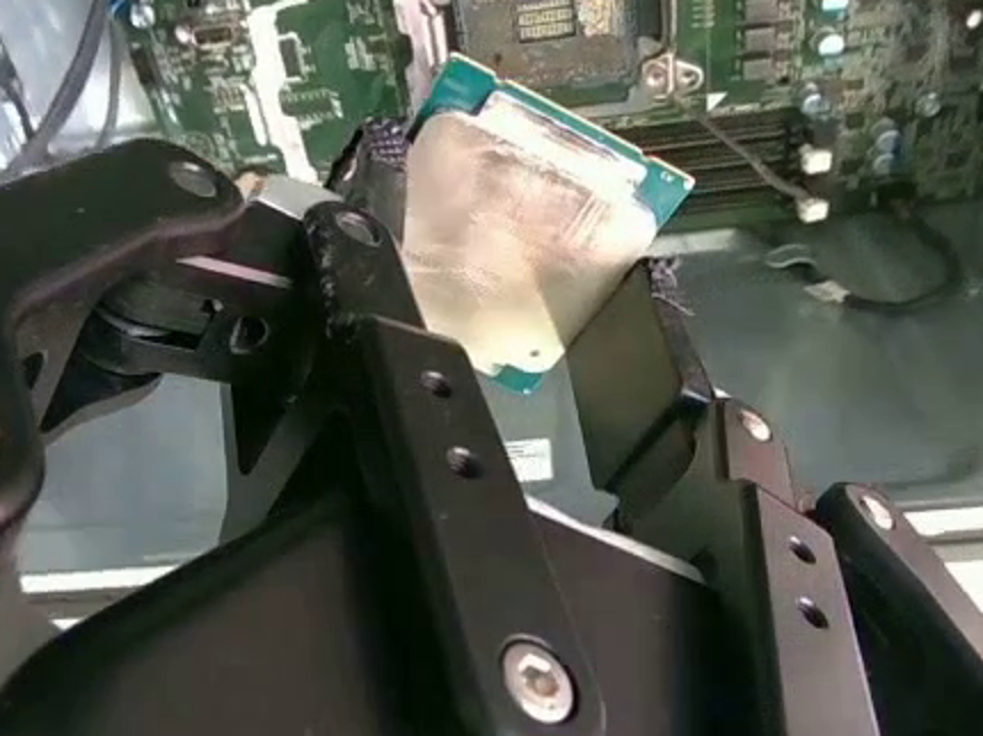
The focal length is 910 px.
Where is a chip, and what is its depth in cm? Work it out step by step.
Location: (526, 227)
Endpoints: (404, 170), (612, 289)
Size in the image = √((612 − 404)² + (289 − 170)²) = 240 px
True size ≈ 4.1 cm
Distance = focal length × true size / size in the image = 910 × 4.1 / 240 = 15.5 cm
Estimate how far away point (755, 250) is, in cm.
33.9
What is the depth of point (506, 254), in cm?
14.9
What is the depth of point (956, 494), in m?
0.233
